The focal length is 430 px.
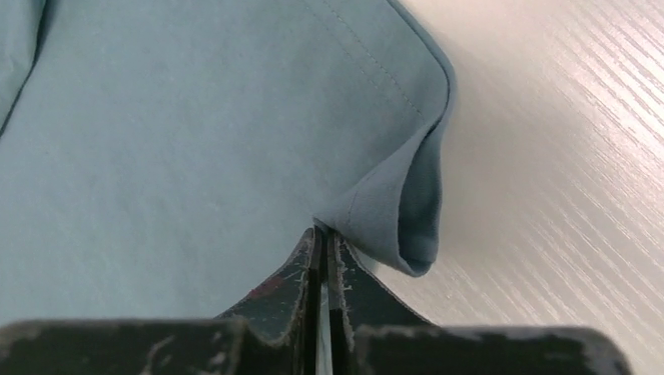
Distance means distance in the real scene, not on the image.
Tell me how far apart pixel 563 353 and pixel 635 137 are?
0.121m

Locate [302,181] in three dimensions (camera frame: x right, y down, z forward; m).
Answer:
(-0.012, -0.003, 0.179)

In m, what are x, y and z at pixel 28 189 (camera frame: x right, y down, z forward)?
(-0.187, 0.001, 0.267)

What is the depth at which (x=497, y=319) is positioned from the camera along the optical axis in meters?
0.151

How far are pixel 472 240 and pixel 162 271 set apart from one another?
15.5 cm

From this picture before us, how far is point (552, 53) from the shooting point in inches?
5.21

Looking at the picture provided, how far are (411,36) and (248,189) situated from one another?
0.094 m

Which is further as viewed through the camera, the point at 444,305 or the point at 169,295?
the point at 169,295

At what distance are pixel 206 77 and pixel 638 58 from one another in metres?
0.163

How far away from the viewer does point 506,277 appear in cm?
14.7

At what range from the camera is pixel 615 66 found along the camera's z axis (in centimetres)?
12.5

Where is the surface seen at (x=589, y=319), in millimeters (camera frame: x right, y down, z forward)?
(83, 42, 137)

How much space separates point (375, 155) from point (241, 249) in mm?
78

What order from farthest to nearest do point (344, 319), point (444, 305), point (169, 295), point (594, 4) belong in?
point (169, 295) > point (444, 305) > point (594, 4) > point (344, 319)

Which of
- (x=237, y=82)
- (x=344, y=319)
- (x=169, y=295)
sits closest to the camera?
(x=344, y=319)

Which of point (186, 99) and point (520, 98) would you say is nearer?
point (520, 98)

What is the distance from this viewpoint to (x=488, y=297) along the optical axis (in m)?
0.151

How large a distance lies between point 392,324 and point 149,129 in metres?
0.181

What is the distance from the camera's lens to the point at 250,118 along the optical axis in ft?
0.611

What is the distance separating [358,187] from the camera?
0.161 meters

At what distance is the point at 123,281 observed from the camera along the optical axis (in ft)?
0.779

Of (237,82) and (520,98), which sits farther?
(237,82)

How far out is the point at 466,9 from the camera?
0.466ft
